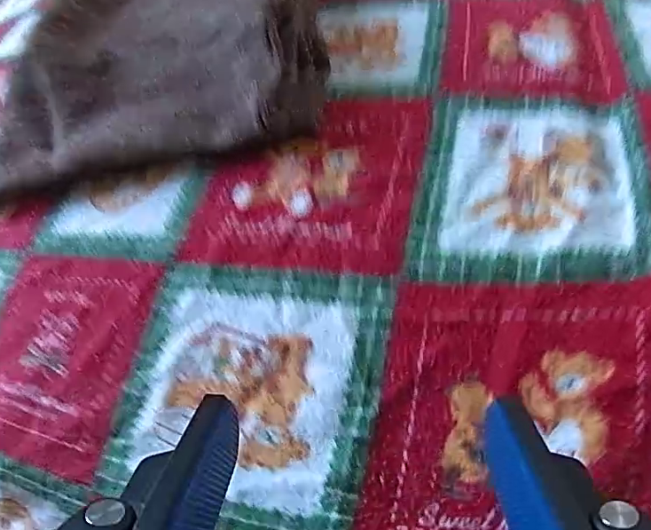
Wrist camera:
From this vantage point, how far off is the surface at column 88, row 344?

0.206 metres

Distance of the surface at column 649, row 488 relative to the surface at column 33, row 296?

0.256 metres

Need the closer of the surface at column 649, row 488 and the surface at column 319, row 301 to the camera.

The surface at column 649, row 488

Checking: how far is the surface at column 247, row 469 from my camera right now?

0.163 metres

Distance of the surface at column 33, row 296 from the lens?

0.229 metres

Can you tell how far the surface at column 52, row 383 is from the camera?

0.200 metres

